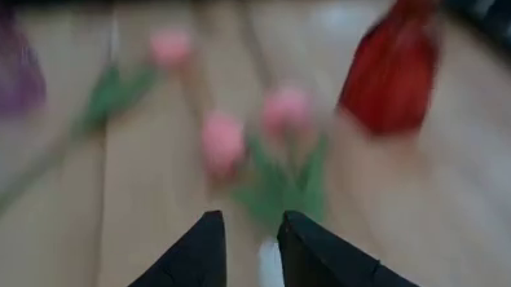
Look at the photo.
Quick one: depth of the white tulip seen at column 272, row 285? A rough figure will do.
Close to 235 millimeters.
Determine if the white tulip seen at column 272, row 285 is positioned left of the end effector.
No
